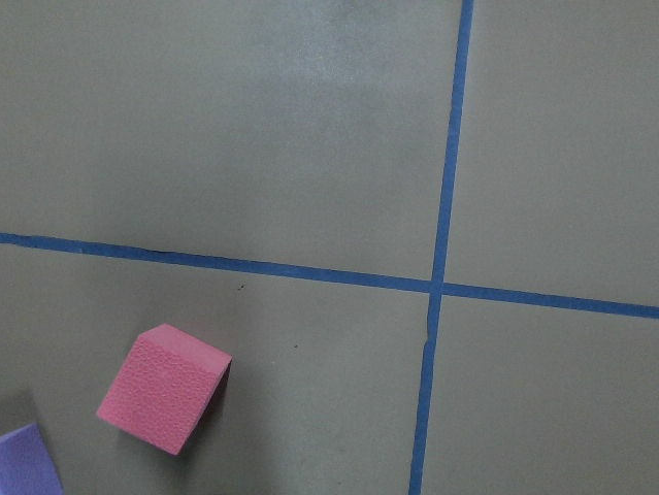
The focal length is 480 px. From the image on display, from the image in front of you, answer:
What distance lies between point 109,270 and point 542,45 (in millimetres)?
401

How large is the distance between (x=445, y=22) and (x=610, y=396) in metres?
0.340

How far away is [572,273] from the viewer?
395mm

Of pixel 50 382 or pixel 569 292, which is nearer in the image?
pixel 50 382

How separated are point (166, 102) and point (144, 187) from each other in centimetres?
7.0

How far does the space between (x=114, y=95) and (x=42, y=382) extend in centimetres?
23.2

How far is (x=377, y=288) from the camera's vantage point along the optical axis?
386 millimetres

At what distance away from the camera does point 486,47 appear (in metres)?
0.398

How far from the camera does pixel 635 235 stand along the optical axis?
1.311 feet

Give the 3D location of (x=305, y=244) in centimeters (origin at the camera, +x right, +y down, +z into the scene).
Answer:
(-1.9, -0.2, 38.4)

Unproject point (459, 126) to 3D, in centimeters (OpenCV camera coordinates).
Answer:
(10.8, -10.0, 39.5)

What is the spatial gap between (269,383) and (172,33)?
0.956 ft

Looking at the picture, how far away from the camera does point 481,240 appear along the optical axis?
1.287 feet

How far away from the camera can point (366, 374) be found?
383mm

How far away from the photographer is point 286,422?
0.378m

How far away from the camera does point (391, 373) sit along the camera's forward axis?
38.4 cm

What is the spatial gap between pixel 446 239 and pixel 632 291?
0.164m

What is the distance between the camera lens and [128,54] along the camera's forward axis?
1.252ft

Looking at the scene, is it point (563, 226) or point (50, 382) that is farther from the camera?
point (563, 226)

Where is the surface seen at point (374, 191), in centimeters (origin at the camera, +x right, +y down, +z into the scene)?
(3.7, -4.6, 38.9)
